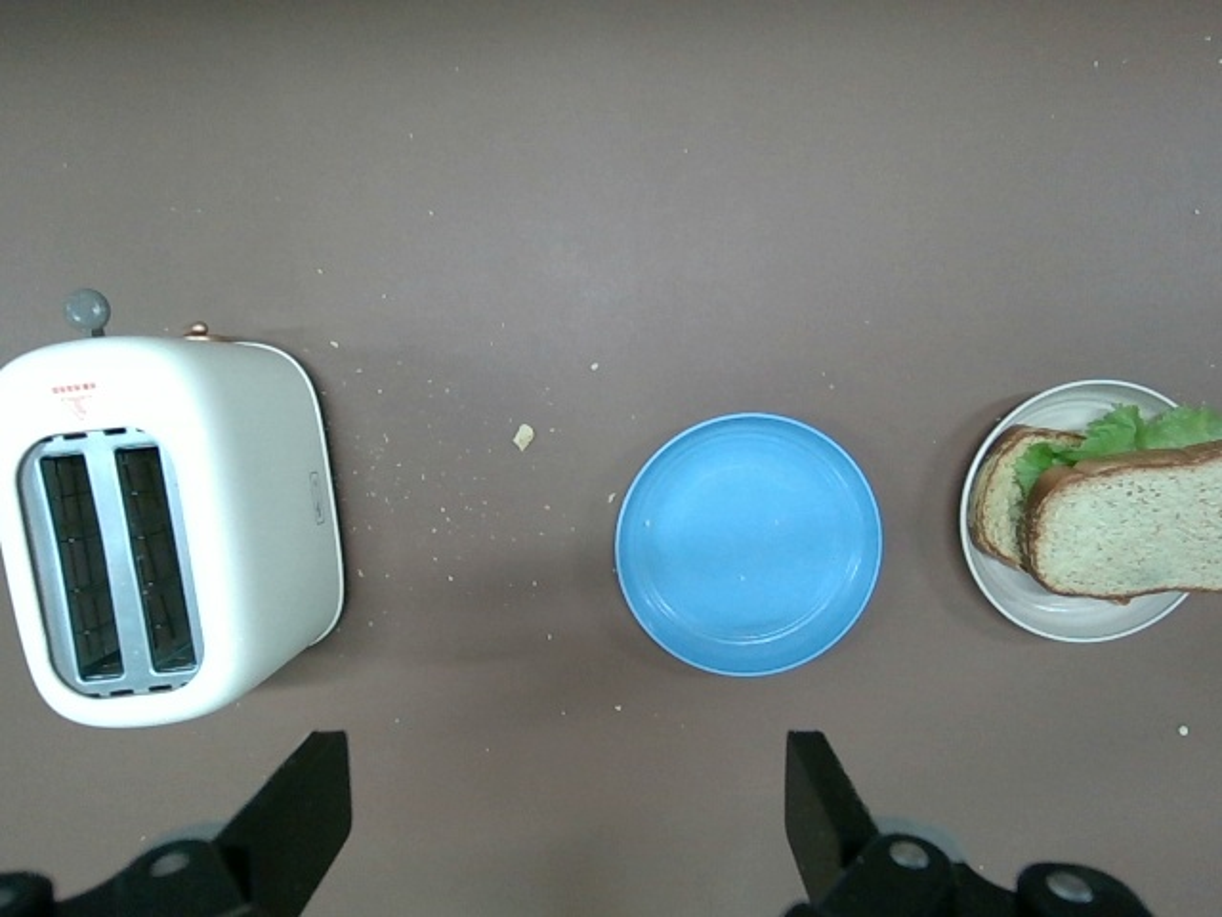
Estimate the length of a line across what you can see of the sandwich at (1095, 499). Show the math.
Real size: about 12.7 cm
Opposite edges: (1095, 421), (1095, 597)
Size in pixels = 597 - 421 = 176 px
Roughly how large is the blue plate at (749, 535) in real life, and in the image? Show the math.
Real size: about 19.8 cm
Opposite edges: (615, 545), (881, 545)
Size in pixels = 881 - 615 = 266 px
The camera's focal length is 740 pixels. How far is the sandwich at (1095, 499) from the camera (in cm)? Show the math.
Distance = focal length * real size / size in pixels = 740 * 12.7 / 176 = 53.4 cm
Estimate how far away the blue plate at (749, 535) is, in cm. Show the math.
Distance = focal length * real size / size in pixels = 740 * 19.8 / 266 = 55.1 cm
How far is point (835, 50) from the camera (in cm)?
53.3
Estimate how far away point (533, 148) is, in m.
0.54
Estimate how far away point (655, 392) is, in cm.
55.7
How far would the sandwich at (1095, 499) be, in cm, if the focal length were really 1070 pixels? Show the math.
Distance = focal length * real size / size in pixels = 1070 * 12.7 / 176 = 77.2 cm
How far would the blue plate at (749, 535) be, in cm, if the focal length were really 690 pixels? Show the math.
Distance = focal length * real size / size in pixels = 690 * 19.8 / 266 = 51.4 cm
